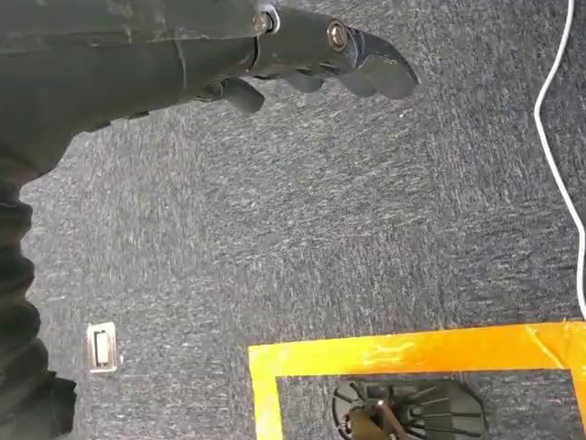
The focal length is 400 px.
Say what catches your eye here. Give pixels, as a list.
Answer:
- white cable (563,188)

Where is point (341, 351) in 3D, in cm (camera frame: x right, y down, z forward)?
(8.3, 22.0, 65.1)

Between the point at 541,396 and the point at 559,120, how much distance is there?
369 mm

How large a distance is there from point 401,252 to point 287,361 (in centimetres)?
29.3

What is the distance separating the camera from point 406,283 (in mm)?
597

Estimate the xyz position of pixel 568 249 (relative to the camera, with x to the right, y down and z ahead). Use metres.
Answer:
(0.361, 0.039, 0.484)

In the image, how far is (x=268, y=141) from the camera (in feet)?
2.521

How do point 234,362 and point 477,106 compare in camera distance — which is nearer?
point 477,106

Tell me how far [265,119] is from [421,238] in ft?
1.265

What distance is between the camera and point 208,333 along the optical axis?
32.58 inches

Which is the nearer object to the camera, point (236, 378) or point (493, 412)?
point (493, 412)

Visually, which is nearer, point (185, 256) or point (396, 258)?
point (396, 258)

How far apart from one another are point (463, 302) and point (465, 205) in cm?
14.0

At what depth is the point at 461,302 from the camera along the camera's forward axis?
54.9 cm

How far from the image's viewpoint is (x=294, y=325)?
0.707m

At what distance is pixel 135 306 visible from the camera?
3.155ft

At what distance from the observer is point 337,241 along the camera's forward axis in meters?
0.669

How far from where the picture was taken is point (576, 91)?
19.56 inches
